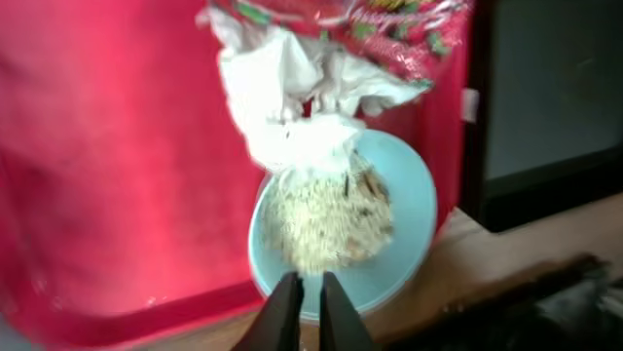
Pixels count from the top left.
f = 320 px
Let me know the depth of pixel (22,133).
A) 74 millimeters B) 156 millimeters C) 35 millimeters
B
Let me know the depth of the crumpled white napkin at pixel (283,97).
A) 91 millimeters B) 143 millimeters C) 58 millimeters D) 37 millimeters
B
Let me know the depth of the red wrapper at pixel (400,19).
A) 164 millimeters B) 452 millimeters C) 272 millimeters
A
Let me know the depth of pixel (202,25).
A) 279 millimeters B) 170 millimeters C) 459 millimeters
B
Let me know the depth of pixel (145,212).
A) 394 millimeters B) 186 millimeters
B
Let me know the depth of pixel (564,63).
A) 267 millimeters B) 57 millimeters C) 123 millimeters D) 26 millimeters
A
